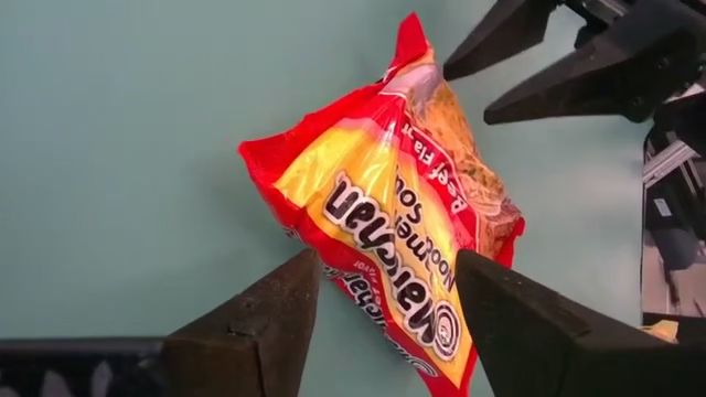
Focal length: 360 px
### Please report the distance between the lens and the point at x=181, y=172. Tell me briefly.
Roughly 124 mm from the viewpoint.

### Let me know how far beyond the point at x=76, y=188 the point at x=641, y=184 sits along the viewing direction. Tell me briefly.
Estimated 338 mm.

### quick check: the point at x=617, y=82 or the point at x=438, y=332 closer to cam? Tell me briefly.
That's the point at x=438, y=332.

### Give an estimate of the distance between the point at x=181, y=172 and the point at x=617, y=82. Tell me briefly.
180 mm

### In this picture, how far from the camera is the point at x=406, y=205? Tell me briefly.
I'd say 119 mm.

### What depth does the camera see the point at x=242, y=182 at? Tell me briefly.
The camera is 137 mm from the point at x=242, y=182.

### How far apart, point to point, are the point at x=76, y=188 and the point at x=406, y=205? Tell me briefly.
Close to 101 mm.

